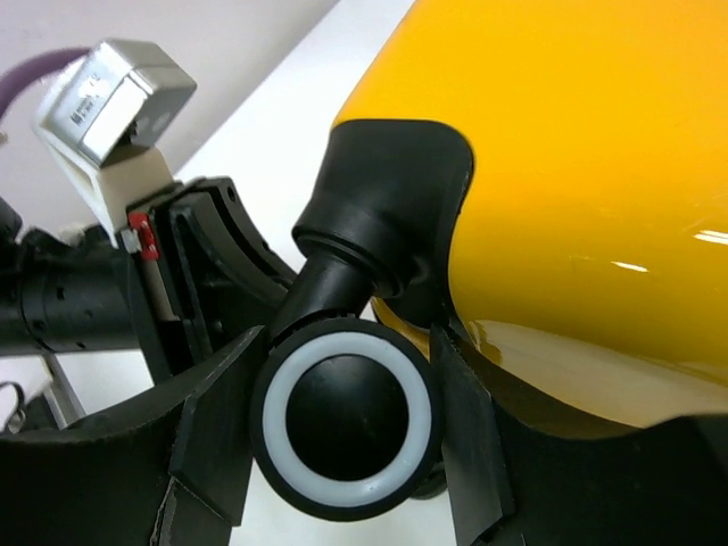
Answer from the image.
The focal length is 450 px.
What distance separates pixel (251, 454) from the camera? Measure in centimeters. 11.7 centimeters.
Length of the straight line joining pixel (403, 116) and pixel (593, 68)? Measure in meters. 0.052 meters.
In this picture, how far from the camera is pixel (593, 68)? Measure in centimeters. 11.5 centimeters.
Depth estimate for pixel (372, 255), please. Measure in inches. 5.3 inches.
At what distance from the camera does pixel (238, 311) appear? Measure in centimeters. 20.2 centimeters.
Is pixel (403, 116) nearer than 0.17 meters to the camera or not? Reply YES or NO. YES.
